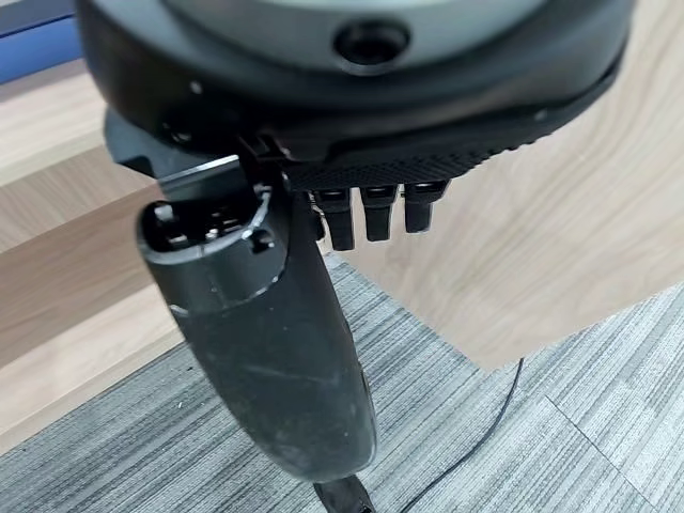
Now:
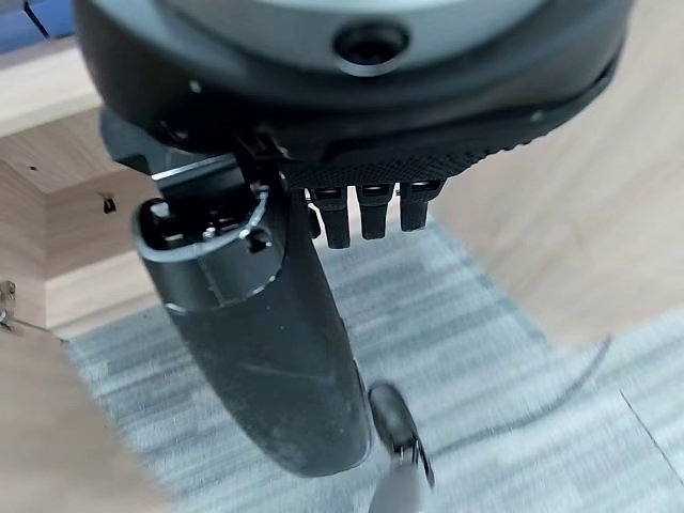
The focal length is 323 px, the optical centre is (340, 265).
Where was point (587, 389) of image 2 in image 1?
[516, 399]
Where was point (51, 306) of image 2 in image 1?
out of view
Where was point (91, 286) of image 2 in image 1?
out of view
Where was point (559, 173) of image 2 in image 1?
[441, 224]
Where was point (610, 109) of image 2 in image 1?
hidden
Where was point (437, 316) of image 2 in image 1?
[367, 362]
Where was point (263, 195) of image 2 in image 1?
on the gripper
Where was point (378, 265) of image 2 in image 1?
hidden
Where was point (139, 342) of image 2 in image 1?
[16, 485]
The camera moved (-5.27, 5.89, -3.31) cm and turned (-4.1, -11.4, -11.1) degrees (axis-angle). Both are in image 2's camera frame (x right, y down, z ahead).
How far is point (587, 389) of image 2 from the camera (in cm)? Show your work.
Match in image 1: (516, 399)
Lens distortion: small
With the camera's turn undone = (516, 399) rotated by (4.1, 11.4, 11.1) degrees = (571, 429)
Parallax in y = 429 - 389 = 40 px
Pixels from centre = 429 - 265 = 164 px
Depth = (focal length · move down - pixels from centre · move ahead) / parallax = (323 · 5.89 - 164 · (-3.31)) / 40 = (1902.47 - (-542.84)) / 40 = 2445.31 / 40 = 61.1 cm
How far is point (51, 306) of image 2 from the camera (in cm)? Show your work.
Match in image 1: out of view, so can't triangulate
Estimated depth ≈ 58.5 cm
